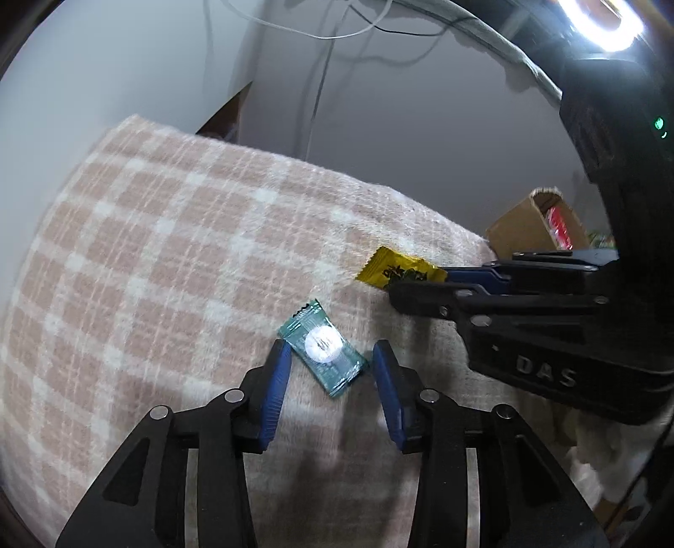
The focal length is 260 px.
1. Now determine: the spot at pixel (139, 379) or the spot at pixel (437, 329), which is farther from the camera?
the spot at pixel (437, 329)
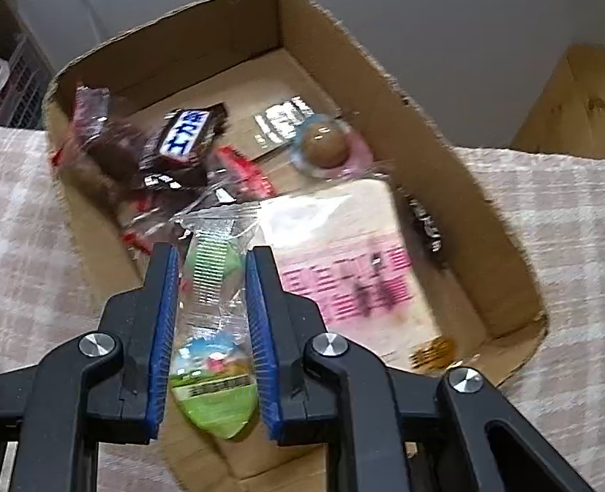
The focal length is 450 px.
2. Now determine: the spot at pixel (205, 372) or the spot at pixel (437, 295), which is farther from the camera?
the spot at pixel (437, 295)
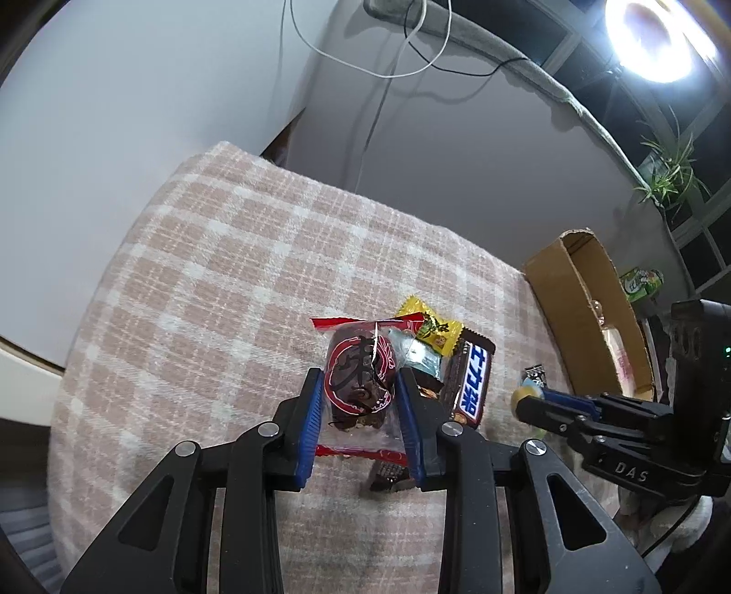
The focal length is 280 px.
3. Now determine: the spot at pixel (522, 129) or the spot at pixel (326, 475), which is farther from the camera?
the spot at pixel (522, 129)
